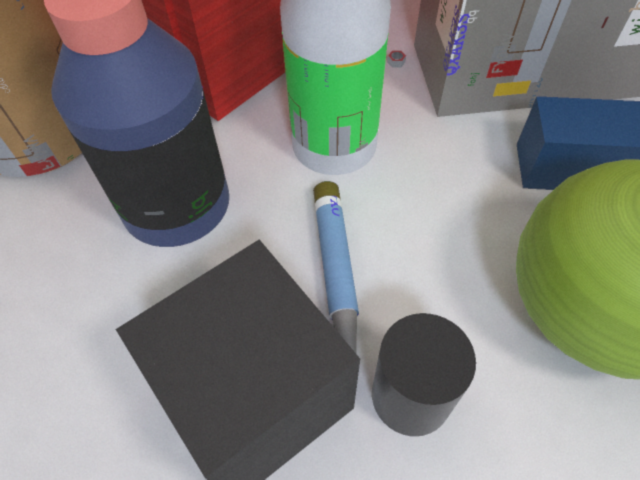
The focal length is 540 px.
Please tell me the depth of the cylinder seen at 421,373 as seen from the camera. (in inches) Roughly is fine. 7 inches
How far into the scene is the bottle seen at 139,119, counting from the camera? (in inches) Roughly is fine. 8 inches
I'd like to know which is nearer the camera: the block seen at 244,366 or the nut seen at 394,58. the block
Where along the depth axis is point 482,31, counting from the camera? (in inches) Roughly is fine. 10 inches
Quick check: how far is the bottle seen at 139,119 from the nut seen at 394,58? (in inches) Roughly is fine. 7 inches
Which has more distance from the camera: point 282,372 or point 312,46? point 312,46
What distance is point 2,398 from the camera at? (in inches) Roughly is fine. 9 inches
